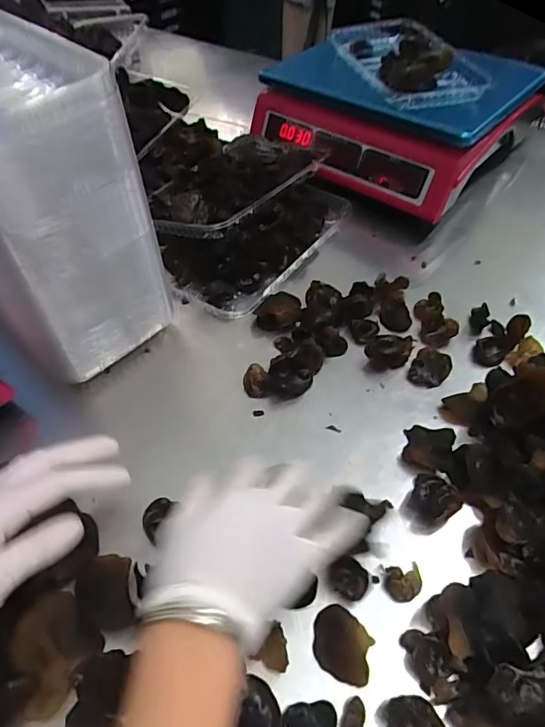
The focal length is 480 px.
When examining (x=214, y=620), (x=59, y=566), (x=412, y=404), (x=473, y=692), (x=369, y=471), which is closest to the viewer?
(x=214, y=620)

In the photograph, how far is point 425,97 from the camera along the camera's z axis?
1.783 feet

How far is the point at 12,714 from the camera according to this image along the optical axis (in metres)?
0.284

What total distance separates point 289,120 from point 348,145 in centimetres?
9.4

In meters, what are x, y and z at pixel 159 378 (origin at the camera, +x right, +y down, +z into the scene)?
(-0.109, 0.014, 0.465)

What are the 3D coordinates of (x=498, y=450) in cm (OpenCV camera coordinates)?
(18.5, 7.1, 39.3)

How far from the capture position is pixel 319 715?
28.6 centimetres

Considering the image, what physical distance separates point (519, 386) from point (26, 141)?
1.278ft

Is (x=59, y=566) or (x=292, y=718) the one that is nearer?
(x=292, y=718)

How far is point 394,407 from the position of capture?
0.432 meters

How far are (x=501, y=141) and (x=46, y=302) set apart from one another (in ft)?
1.966

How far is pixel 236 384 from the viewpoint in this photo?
44.9 cm

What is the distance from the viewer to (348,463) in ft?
1.286

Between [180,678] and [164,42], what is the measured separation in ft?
3.797

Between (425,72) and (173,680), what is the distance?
0.652 m

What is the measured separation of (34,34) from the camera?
0.371 metres

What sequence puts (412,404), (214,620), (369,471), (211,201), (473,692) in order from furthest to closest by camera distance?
(211,201) > (412,404) > (369,471) > (473,692) > (214,620)

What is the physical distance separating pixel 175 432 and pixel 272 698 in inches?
8.43

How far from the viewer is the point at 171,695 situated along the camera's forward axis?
0.222 m

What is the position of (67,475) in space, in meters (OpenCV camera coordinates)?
(-0.127, 0.069, 0.299)

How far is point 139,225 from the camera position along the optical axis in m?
0.383

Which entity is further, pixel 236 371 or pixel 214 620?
pixel 236 371

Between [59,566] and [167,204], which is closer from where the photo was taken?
[59,566]
